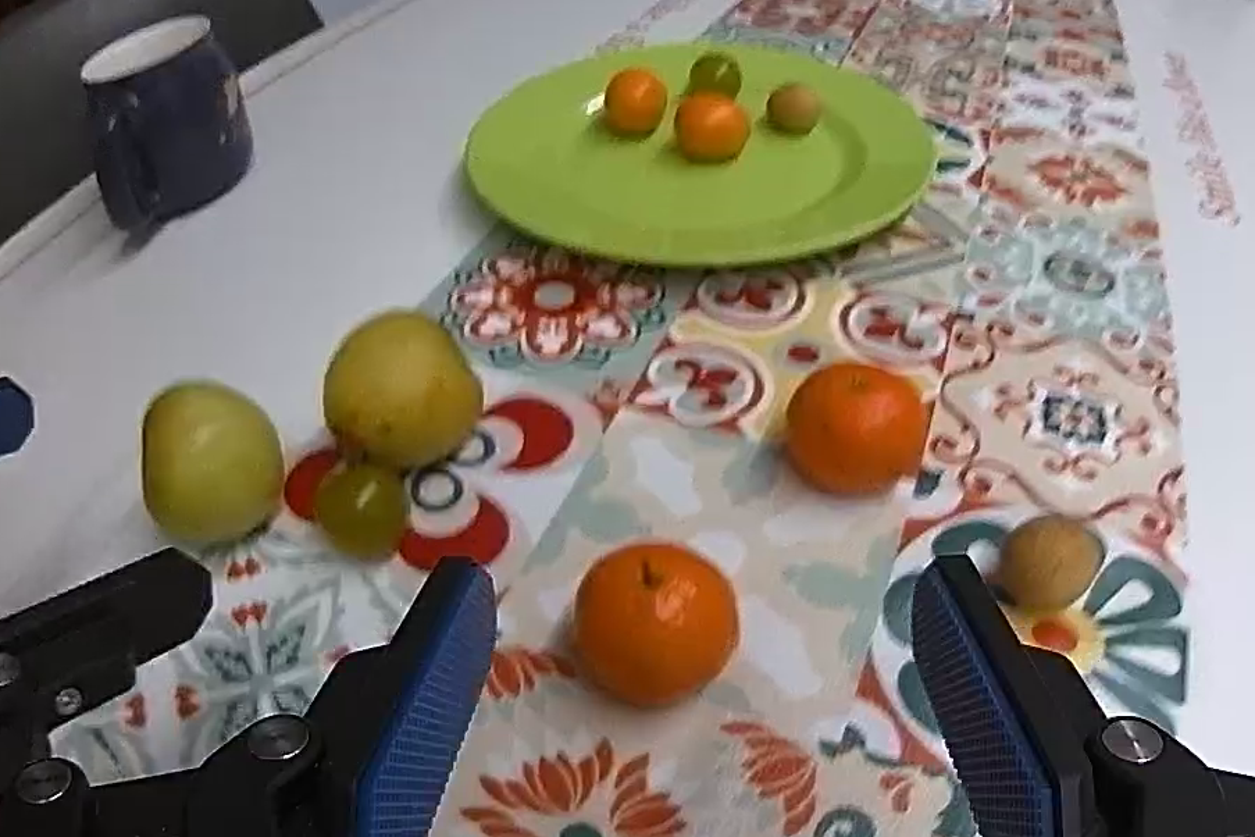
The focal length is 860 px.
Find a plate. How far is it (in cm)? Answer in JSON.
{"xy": [548, 163], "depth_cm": 39.3}
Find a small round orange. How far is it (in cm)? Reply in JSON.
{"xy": [656, 609], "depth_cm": 18.7}
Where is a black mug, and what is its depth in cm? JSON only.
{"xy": [170, 125], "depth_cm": 35.3}
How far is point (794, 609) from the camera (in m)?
0.223
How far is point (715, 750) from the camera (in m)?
0.192
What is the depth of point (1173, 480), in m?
0.253
